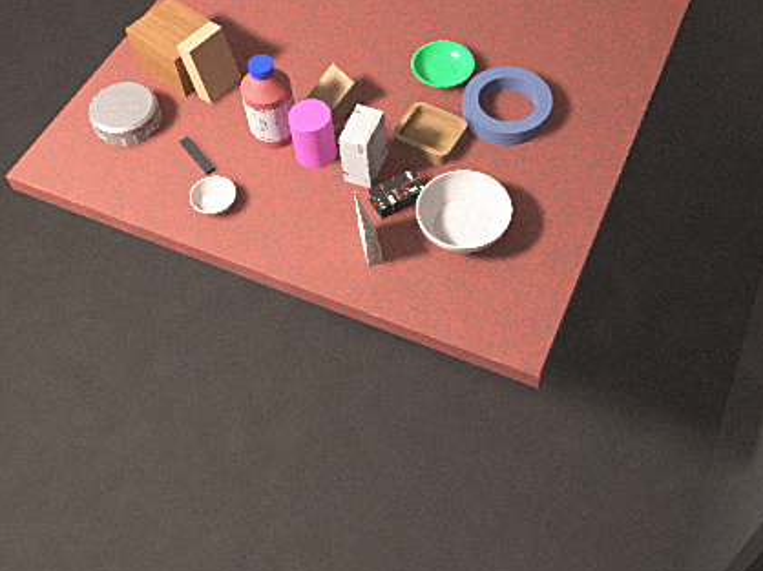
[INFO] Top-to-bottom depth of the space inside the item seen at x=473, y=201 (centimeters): 3cm
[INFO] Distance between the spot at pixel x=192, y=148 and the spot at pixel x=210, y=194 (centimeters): 8cm
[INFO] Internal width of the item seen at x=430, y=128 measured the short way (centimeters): 5cm
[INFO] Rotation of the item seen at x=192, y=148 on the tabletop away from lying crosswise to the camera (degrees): 53°
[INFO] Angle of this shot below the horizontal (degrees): 59°
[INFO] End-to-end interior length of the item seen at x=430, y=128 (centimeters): 6cm
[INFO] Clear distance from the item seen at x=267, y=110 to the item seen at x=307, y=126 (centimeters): 1cm
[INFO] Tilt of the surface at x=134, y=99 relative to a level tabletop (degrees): 0°
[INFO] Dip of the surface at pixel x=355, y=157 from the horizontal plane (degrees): 90°
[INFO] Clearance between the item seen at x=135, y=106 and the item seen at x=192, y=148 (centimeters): 4cm
